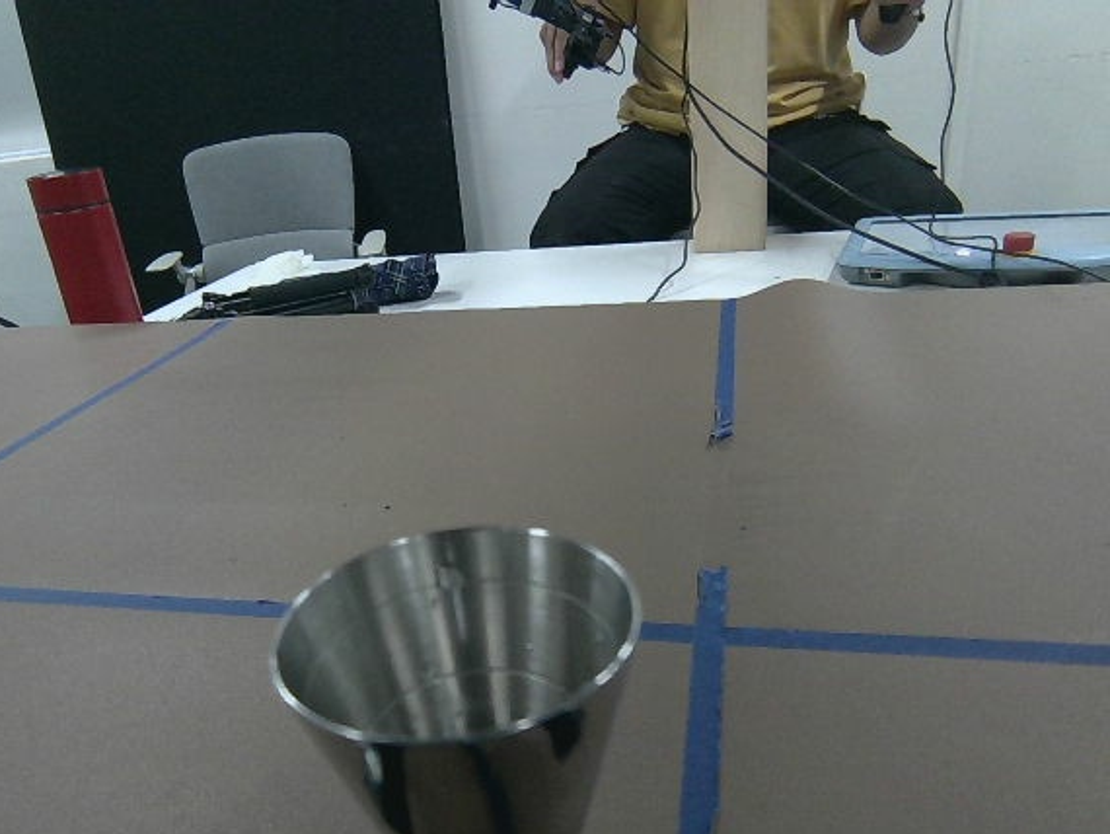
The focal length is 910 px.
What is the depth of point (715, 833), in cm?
22.7
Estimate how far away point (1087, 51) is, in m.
2.046
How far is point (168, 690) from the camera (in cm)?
30.5
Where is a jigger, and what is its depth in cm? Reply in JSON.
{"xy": [450, 663], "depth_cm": 14.3}
